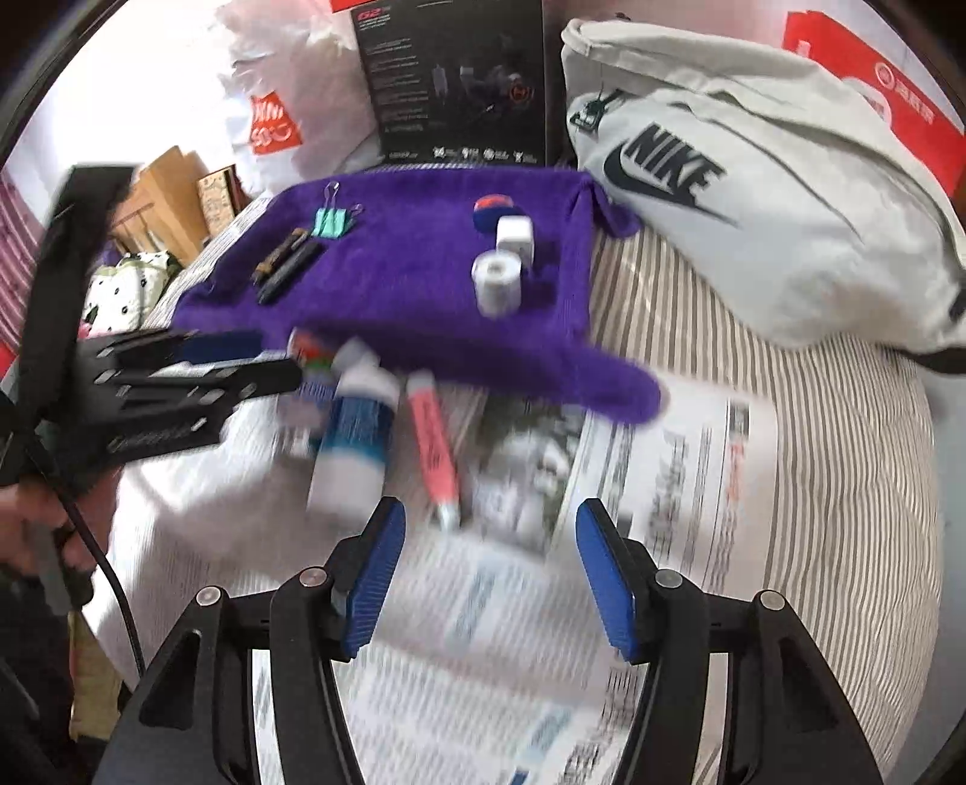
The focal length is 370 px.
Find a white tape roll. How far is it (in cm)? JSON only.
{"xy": [498, 271], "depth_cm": 21.8}
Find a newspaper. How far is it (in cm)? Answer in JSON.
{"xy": [491, 674], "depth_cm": 13.1}
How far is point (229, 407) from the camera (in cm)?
11.8
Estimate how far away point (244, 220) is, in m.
0.389
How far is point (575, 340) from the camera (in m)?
0.171
